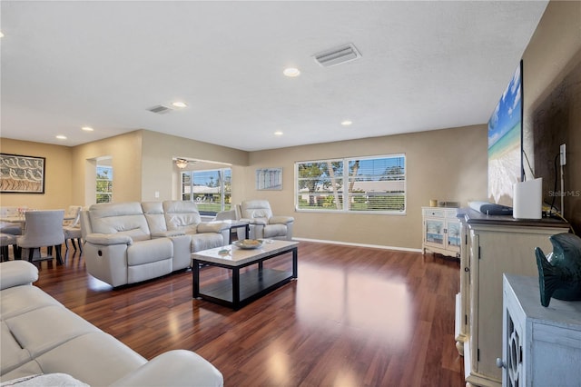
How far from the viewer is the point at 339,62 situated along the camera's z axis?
245 cm

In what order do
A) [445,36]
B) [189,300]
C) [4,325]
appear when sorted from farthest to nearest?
[189,300], [445,36], [4,325]

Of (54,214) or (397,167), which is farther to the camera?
(397,167)

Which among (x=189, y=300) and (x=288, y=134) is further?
(x=288, y=134)

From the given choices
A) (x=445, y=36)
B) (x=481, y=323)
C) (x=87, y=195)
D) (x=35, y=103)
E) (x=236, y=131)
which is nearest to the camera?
(x=481, y=323)

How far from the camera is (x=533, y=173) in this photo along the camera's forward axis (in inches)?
76.2

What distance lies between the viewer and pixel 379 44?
219cm

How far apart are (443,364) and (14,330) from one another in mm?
2352

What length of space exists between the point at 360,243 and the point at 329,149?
89.3 inches

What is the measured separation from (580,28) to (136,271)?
13.7 ft

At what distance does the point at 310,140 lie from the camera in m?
6.05

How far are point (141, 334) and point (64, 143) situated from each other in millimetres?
6434

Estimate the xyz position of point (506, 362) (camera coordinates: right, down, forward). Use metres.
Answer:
(0.90, 0.70, 1.10)

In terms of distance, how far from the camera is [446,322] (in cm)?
230

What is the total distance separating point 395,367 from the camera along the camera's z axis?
5.70 ft

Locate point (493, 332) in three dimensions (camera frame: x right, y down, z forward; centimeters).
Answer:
(111, 76, 145)

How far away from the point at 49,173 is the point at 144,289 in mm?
5397

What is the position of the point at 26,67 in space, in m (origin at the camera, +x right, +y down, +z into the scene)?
(-2.58, -1.23, 2.59)

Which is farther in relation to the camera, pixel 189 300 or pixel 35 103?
pixel 35 103

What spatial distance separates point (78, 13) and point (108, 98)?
184 centimetres

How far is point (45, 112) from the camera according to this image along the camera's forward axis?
3.99 metres

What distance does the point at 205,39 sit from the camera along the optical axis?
2125 millimetres

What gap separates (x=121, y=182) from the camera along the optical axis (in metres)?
5.38
